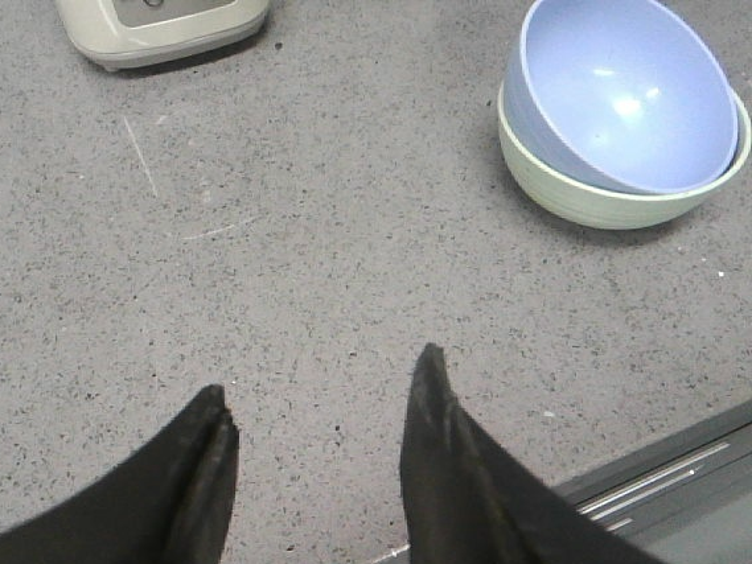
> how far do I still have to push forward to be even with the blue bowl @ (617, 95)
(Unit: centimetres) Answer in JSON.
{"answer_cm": 31.6}
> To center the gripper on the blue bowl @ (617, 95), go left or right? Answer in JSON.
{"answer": "right"}
